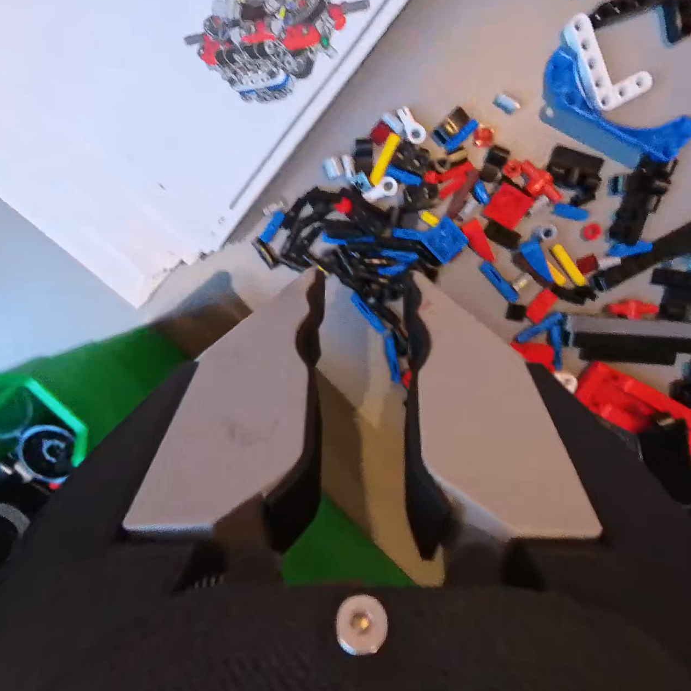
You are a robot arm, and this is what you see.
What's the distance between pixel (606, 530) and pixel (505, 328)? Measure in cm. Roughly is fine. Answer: It comes to 16 cm.
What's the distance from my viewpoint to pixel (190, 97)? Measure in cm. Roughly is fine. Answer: Looks like 18 cm.
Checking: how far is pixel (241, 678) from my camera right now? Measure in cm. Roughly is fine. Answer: It's roughly 5 cm from the lens.
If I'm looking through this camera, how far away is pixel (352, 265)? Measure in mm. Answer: Depth: 204 mm.
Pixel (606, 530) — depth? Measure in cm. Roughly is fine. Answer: Roughly 6 cm from the viewpoint.
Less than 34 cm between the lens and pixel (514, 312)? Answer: yes
